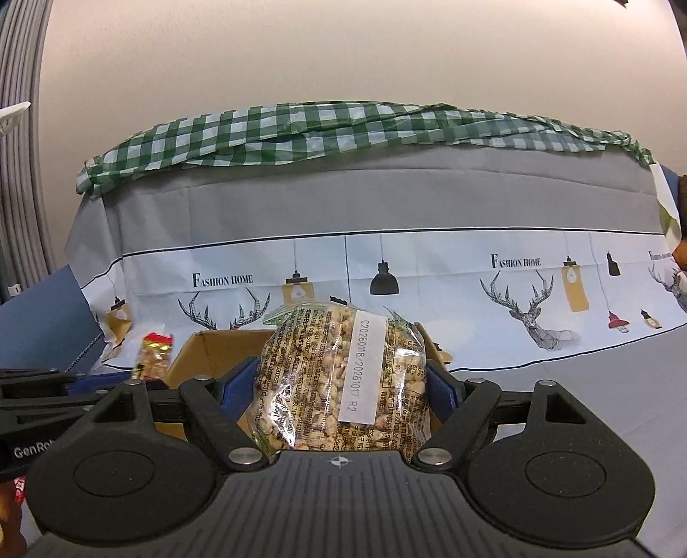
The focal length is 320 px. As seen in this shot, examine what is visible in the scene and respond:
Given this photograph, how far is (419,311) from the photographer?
0.61 m

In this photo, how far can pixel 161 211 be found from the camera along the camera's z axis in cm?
58.6

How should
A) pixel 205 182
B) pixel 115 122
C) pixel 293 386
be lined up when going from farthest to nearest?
pixel 115 122 > pixel 205 182 > pixel 293 386

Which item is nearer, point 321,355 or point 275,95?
point 321,355

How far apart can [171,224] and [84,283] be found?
0.23m

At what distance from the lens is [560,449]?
51 millimetres

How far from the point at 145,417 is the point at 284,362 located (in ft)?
0.20

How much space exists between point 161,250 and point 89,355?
0.883 ft

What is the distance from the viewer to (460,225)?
623 mm

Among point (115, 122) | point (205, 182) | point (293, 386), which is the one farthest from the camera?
point (115, 122)

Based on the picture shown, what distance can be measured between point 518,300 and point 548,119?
49.8 centimetres

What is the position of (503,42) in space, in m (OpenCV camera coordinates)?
(0.461, -0.700, 0.624)

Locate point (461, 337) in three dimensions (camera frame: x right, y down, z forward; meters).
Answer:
(0.224, 0.091, 0.565)

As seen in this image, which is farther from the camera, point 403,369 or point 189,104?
point 189,104

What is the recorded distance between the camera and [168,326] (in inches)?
23.82

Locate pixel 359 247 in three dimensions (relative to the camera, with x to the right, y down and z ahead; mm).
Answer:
(35, -80, 619)

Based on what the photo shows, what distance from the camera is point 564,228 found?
62.7 centimetres

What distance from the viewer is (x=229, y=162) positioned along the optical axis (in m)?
0.56

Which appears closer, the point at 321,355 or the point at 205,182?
the point at 321,355

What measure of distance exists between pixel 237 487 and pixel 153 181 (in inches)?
27.46

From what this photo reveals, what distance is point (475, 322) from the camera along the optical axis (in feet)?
1.93

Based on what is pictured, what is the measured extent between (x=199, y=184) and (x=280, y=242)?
210 mm

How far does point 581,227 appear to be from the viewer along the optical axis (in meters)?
0.63
